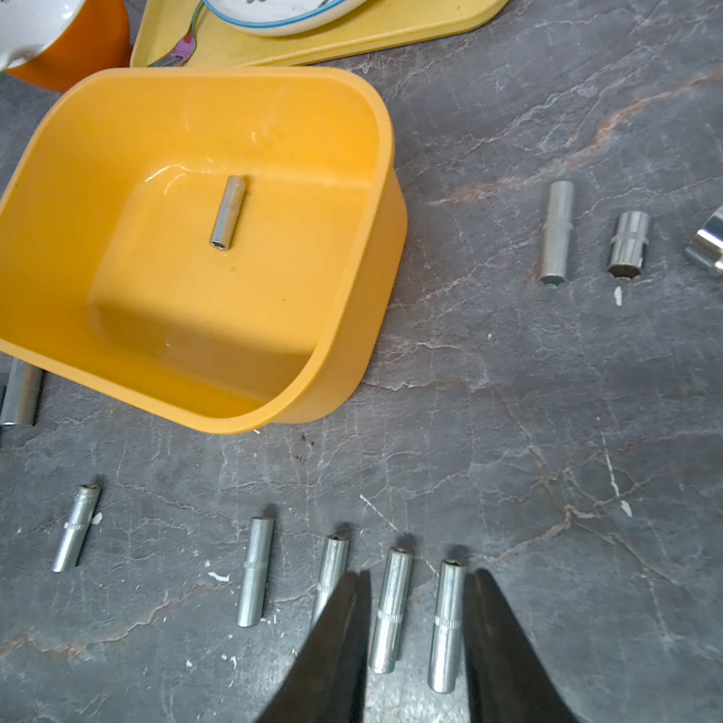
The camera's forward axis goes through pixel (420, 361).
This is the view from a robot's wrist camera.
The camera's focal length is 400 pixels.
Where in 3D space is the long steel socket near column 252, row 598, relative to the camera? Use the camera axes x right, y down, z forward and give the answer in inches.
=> (-3.2, 4.3, 7.9)
